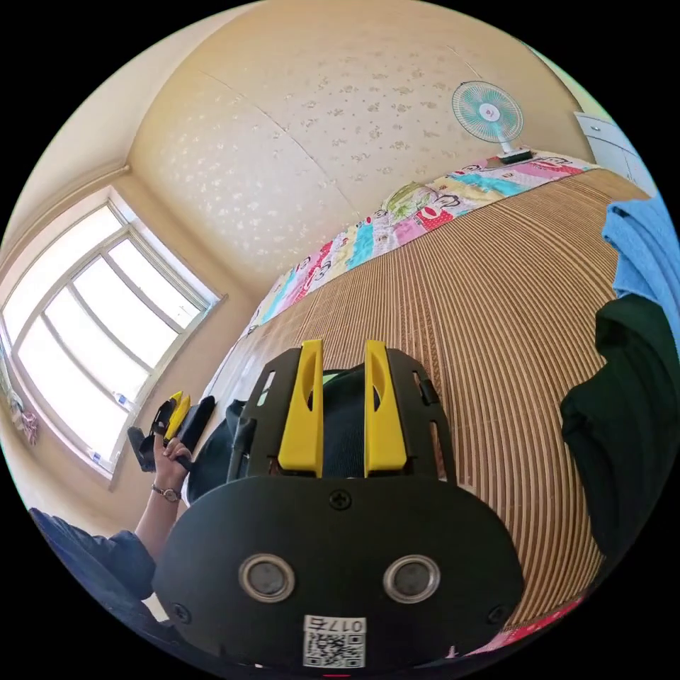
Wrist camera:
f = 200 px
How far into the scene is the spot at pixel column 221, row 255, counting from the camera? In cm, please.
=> 183.0 cm, roughly.
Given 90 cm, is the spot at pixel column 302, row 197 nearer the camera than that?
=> No
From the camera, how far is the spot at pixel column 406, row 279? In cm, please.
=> 51.6 cm from the camera.
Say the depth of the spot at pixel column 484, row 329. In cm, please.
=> I'd say 27.3 cm.
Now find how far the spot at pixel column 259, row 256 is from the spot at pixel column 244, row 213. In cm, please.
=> Close to 47.0 cm.
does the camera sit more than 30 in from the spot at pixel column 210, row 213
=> Yes
